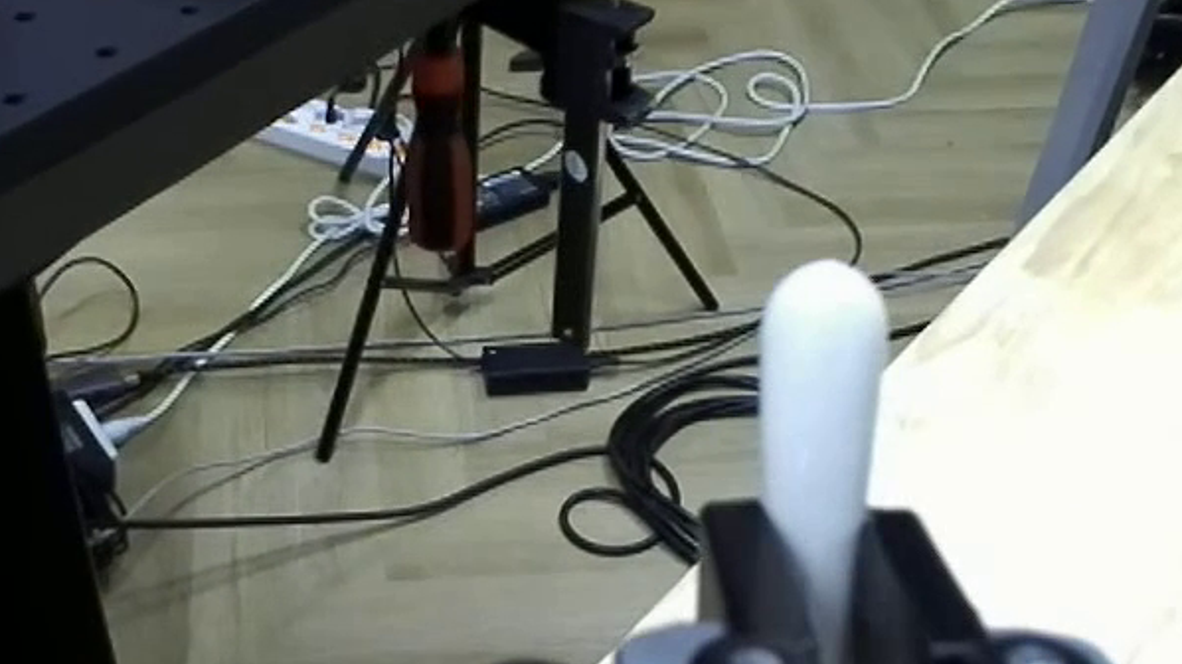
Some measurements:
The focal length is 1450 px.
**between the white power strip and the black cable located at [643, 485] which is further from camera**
The white power strip

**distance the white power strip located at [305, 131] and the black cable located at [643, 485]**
About 71.8 cm

